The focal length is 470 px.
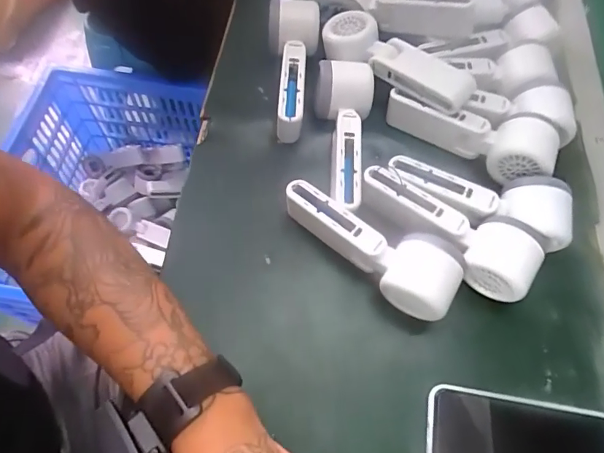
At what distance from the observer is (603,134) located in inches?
19.46

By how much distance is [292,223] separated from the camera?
42.7cm

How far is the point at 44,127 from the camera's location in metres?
0.903

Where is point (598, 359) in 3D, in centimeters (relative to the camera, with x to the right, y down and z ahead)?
(24.8, 11.1, 39.4)

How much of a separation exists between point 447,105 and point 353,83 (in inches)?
3.73

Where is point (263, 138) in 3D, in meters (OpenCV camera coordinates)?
(-0.039, -0.091, 0.474)

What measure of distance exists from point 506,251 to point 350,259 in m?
0.128

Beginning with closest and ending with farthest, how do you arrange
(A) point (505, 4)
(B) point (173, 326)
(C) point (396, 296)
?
(B) point (173, 326) → (C) point (396, 296) → (A) point (505, 4)

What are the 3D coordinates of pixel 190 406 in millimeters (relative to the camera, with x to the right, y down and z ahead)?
(-69, 111, 294)

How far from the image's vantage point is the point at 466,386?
381 millimetres

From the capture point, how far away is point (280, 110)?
0.439 meters

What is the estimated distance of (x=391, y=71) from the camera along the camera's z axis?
451 millimetres

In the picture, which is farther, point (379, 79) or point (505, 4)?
point (505, 4)

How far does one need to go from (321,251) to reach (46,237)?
22.1 centimetres

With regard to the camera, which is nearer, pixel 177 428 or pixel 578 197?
pixel 177 428

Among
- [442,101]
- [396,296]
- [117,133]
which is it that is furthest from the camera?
[117,133]

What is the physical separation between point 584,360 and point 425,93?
27.6 centimetres

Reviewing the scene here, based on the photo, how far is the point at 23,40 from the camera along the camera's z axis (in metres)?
1.254

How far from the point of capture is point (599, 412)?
37.2cm

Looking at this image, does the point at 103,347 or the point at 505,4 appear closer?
the point at 103,347

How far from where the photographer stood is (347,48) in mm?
452

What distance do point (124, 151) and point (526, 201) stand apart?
843 mm

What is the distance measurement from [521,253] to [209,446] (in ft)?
0.903
